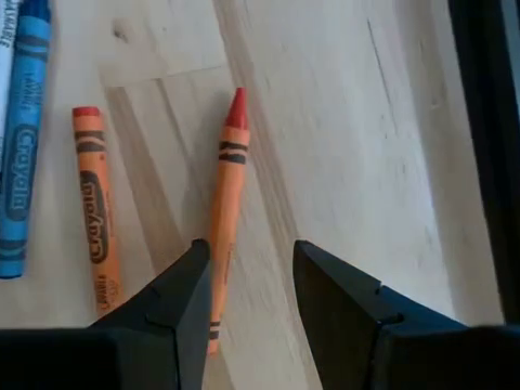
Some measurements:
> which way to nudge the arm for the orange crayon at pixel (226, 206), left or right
left
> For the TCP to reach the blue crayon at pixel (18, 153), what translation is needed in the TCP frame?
left: 7.1 cm, up: 3.1 cm, forward: 0.4 cm
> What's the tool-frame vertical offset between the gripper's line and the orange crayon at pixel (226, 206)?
up: 1.0 cm
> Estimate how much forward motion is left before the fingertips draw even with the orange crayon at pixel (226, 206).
approx. 1.4 cm
